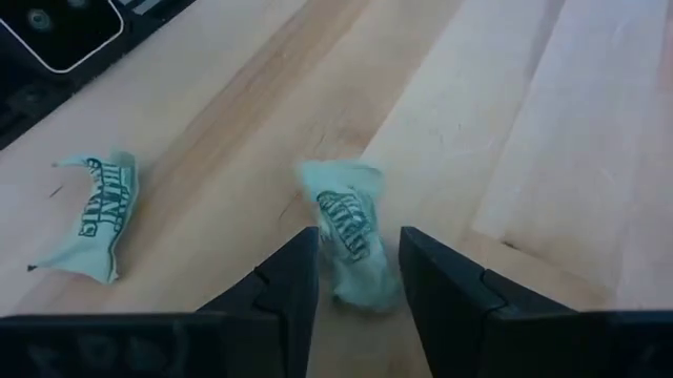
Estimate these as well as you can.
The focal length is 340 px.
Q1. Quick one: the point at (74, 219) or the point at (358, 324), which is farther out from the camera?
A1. point at (74, 219)

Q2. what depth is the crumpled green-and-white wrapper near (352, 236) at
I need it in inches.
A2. 4.2

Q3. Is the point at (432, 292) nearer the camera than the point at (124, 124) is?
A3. yes

